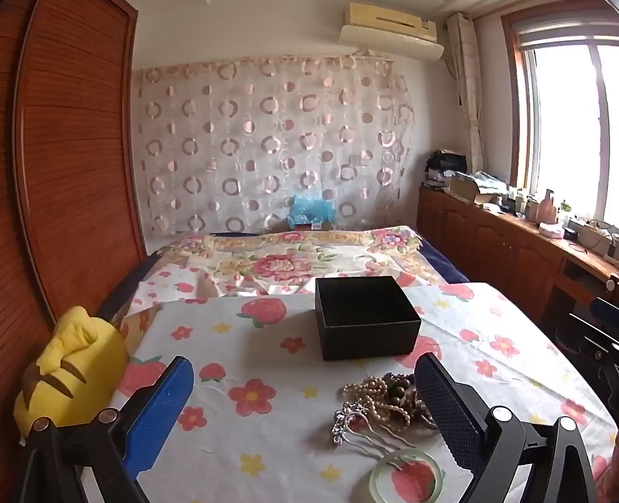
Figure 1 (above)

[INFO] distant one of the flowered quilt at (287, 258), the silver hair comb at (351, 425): flowered quilt
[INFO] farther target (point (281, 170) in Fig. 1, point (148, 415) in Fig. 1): point (281, 170) in Fig. 1
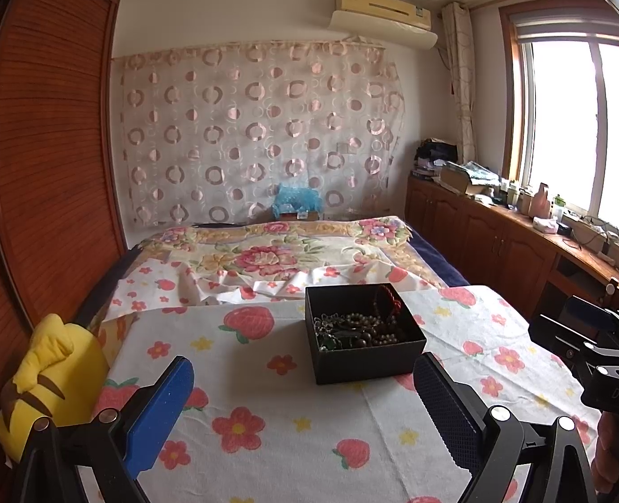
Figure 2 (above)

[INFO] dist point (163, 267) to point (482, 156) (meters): 2.29
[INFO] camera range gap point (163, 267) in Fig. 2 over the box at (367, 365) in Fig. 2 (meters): 0.72
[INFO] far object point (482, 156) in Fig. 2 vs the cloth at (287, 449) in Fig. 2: point (482, 156) in Fig. 2
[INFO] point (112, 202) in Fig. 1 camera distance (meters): 0.96
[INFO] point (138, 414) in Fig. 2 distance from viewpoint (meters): 0.06
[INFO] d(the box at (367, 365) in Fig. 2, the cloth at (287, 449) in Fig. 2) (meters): 0.13
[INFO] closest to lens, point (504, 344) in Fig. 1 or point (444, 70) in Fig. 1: point (504, 344) in Fig. 1
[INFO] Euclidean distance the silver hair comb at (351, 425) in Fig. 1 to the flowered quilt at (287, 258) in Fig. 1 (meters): 1.12
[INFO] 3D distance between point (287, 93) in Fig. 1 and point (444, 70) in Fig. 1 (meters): 1.50
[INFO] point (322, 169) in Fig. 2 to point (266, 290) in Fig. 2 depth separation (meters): 1.19
